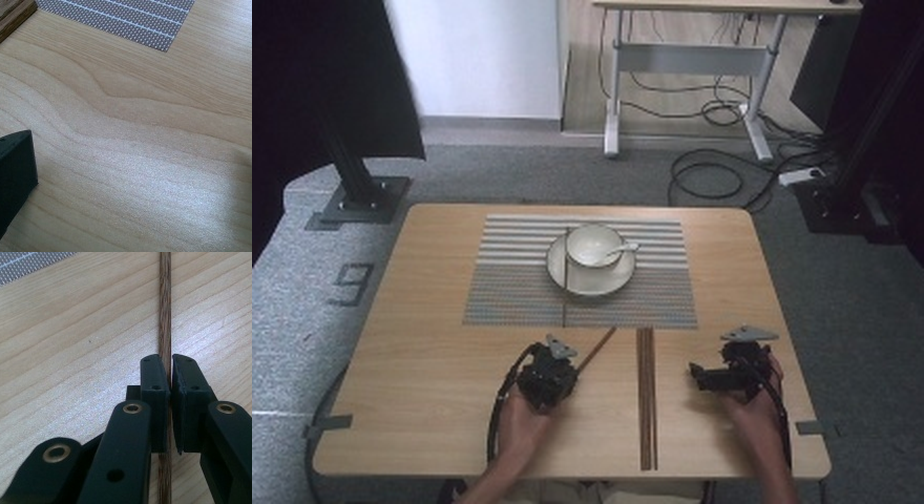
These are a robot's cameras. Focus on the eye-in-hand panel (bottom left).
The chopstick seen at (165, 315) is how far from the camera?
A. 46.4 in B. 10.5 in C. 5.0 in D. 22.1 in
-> C.
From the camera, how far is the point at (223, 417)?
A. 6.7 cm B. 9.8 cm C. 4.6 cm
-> A.
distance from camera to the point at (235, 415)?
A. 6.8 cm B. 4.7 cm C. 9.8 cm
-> A.
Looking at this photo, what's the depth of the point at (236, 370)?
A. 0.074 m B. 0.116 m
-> B.
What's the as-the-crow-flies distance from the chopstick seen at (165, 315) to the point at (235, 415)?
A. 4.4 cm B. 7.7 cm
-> B.
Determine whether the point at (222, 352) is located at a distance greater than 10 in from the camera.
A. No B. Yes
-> A.
